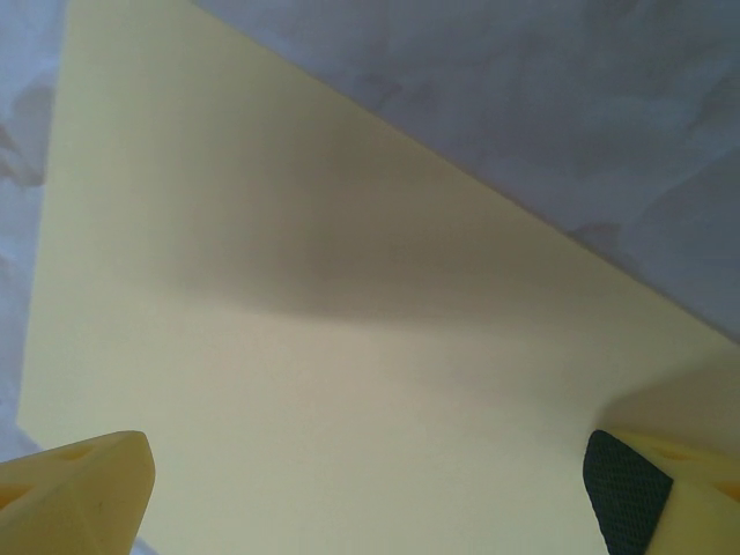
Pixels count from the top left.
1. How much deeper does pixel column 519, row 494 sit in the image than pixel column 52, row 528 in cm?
4.3
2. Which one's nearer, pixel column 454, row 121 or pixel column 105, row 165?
pixel column 454, row 121
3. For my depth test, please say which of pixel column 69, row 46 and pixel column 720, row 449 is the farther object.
pixel column 69, row 46
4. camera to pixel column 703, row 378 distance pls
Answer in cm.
8.5
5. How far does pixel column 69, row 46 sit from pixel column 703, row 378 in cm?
16.8
